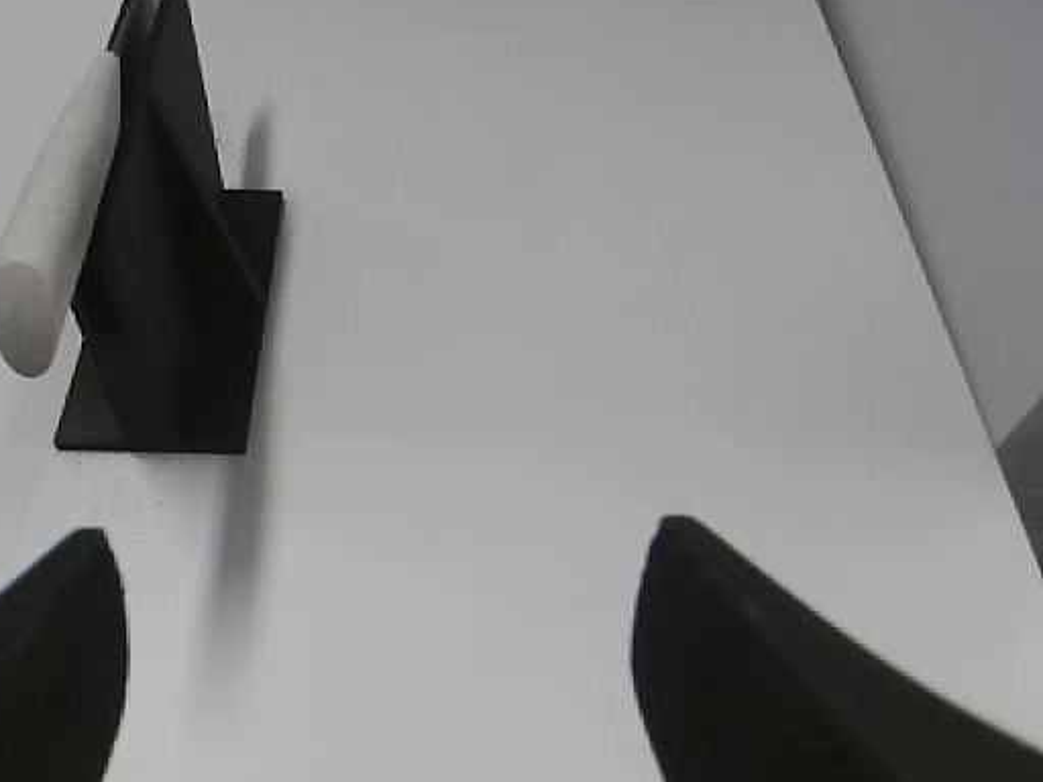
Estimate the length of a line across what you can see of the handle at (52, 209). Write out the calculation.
True size ~ 2.5 cm
Edges: (17, 199), (95, 222)
Apparent size = sqrt((95 - 17)**2 + (222 - 199)**2) = 81 px
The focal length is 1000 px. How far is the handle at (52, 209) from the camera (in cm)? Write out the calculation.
Distance = focal length * true size / apparent size = 1000 * 2.5 / 81 = 30.9 cm
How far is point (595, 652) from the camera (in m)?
0.360
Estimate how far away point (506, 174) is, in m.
0.509
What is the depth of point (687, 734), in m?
0.105
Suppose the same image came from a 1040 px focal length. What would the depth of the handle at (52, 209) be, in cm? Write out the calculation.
Distance = focal length * true size / apparent size = 1040 * 2.5 / 81 = 32.1 cm
